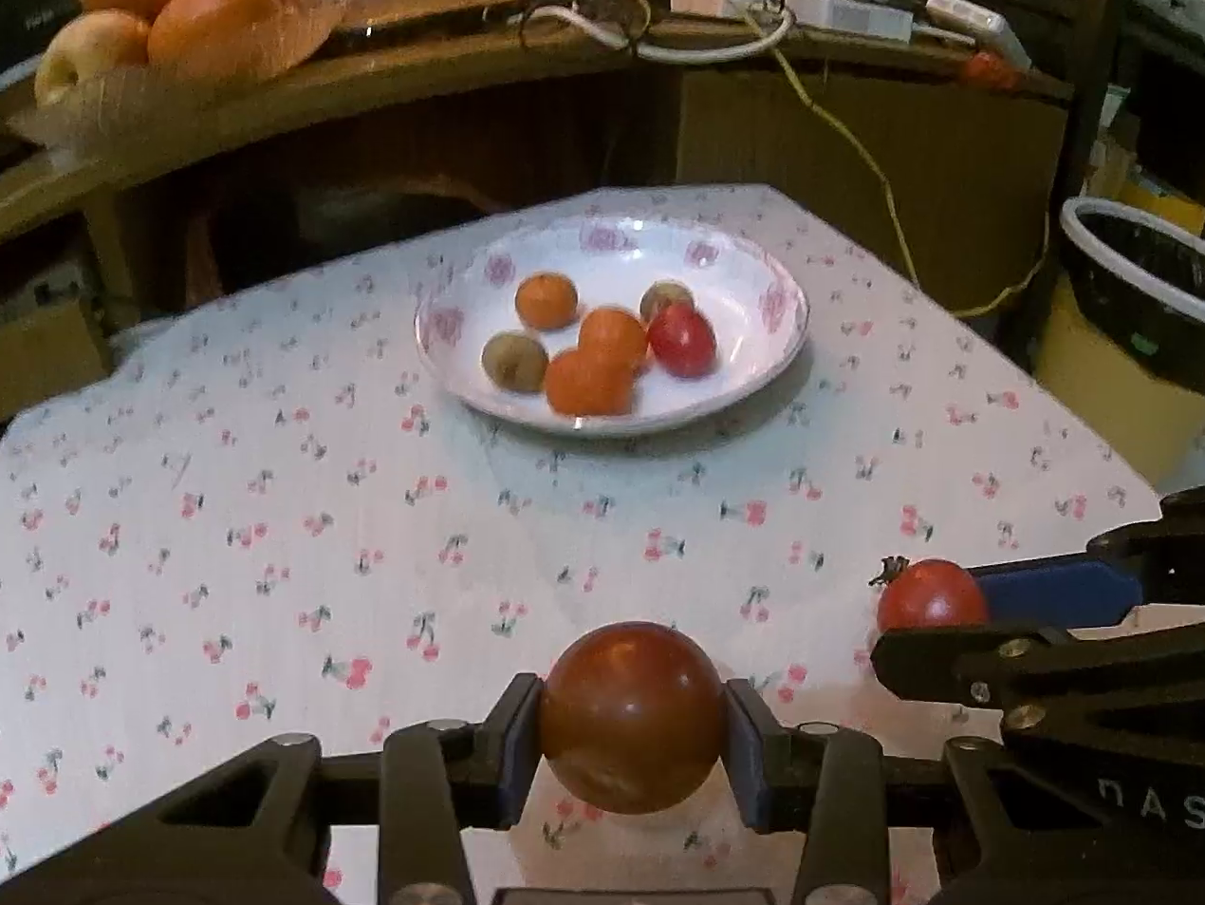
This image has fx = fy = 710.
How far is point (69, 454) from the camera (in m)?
0.29
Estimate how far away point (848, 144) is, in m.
0.48
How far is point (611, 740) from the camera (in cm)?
12.4
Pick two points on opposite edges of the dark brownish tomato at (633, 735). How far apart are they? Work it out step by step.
True size ~ 3.8 cm
Edge pixels: (633, 622), (633, 815)
Apparent size = 815 - 622 = 193 px
